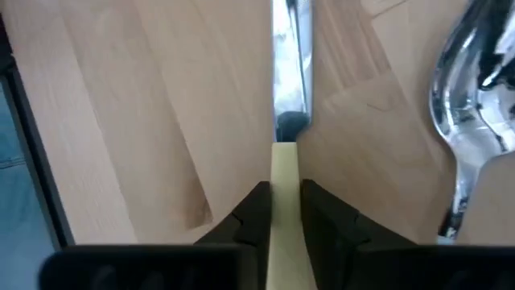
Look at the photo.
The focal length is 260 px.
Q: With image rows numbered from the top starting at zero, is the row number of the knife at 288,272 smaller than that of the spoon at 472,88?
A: No.
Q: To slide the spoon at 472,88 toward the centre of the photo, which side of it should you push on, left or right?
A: Right.
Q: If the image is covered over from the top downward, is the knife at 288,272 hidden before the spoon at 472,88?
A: No.
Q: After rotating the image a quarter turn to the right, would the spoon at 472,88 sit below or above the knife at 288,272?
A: Below.
